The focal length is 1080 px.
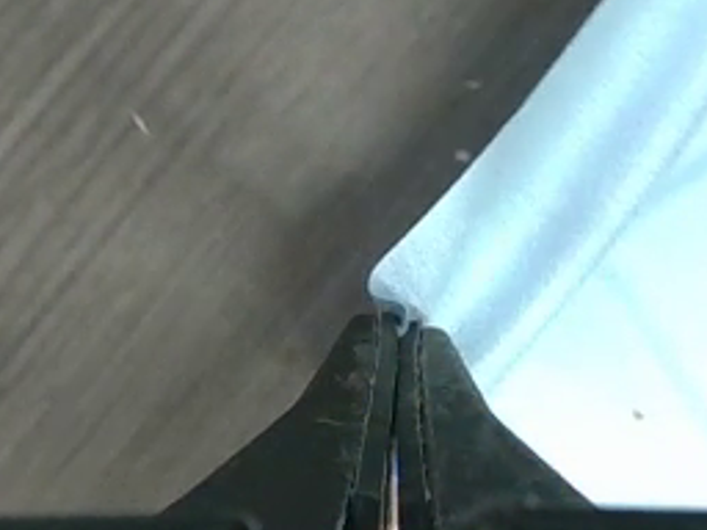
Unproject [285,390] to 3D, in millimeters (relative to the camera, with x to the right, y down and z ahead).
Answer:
(-11, 20, 177)

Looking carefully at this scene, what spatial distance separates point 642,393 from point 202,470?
0.07 metres

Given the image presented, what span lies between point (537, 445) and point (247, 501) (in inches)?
4.16

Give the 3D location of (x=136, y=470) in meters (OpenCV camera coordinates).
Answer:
(-0.034, 0.032, 0.175)

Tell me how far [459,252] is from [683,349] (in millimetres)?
51

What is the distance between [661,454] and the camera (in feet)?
0.62

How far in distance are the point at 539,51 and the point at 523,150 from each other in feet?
0.08

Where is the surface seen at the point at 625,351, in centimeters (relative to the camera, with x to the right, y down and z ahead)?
(4.6, 1.5, 18.4)

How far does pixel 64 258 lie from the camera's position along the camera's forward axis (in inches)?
6.62

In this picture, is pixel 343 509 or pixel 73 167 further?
pixel 73 167

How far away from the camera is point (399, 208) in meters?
0.18

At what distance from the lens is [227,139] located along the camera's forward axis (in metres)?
0.17

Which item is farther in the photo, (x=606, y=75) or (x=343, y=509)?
(x=606, y=75)

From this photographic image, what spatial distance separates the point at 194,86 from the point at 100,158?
0.02 meters

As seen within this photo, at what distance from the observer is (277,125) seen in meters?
0.17

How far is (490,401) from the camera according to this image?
0.18 meters

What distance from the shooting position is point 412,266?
6.27 inches

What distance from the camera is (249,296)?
174mm

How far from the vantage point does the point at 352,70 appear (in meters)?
0.17

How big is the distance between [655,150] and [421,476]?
94mm

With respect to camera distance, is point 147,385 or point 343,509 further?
point 147,385
